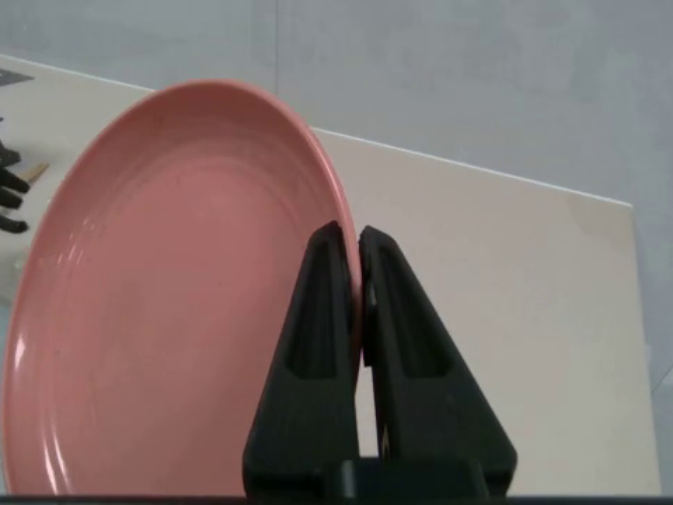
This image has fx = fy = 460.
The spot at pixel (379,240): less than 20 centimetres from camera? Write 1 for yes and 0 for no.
1

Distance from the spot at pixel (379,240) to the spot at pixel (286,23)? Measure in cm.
Looks like 79.7 centimetres.

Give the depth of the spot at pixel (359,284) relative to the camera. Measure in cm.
10.3 centimetres.

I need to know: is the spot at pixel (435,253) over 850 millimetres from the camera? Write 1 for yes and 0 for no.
0

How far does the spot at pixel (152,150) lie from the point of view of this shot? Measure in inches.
Looks like 6.8 inches.

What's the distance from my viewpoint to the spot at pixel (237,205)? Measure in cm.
Looks like 15.4 centimetres.

